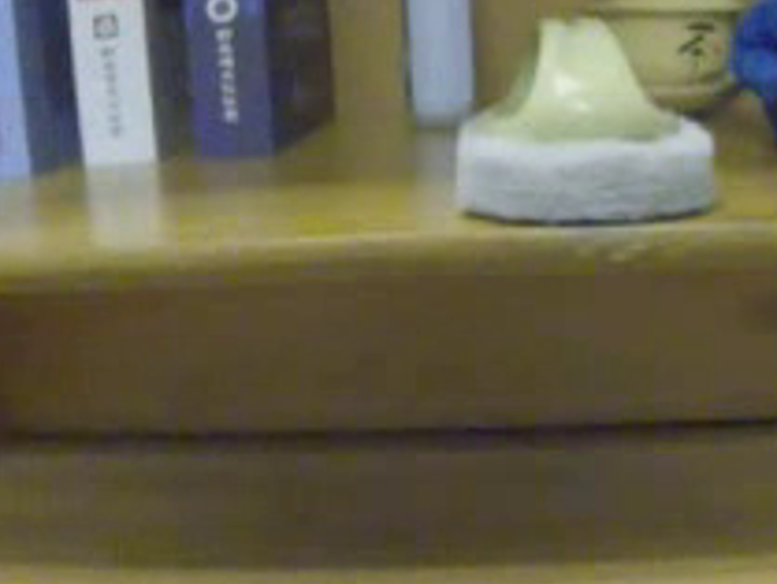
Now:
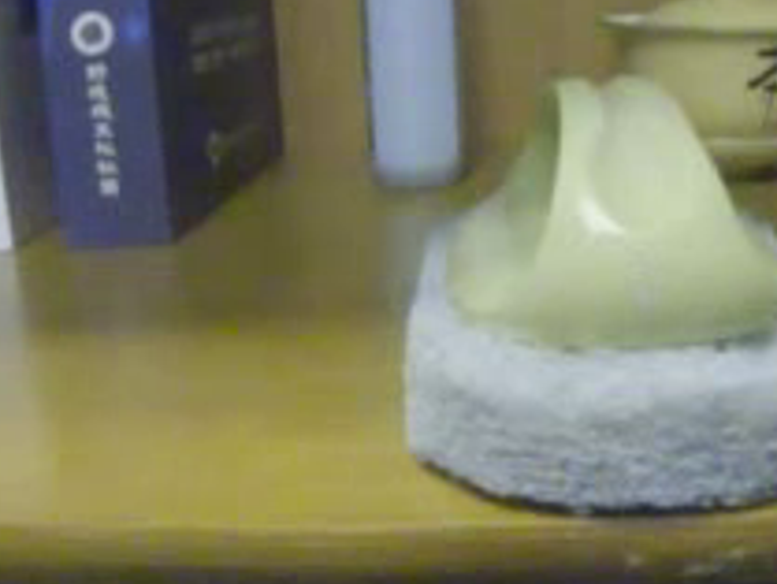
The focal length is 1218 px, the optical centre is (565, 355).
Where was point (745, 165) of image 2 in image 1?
[678, 105]
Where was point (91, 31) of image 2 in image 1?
[220, 6]
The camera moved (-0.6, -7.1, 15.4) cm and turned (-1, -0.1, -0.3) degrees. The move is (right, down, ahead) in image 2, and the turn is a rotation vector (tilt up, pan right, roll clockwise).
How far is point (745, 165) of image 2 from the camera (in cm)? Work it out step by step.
Same point in image 1: (678, 105)
Lens distortion: too large to triangulate
Estimated depth ≈ 39.6 cm
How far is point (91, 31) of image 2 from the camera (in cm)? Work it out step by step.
Same point in image 1: (220, 6)
Lens distortion: too large to triangulate
Estimated depth ≈ 32.2 cm
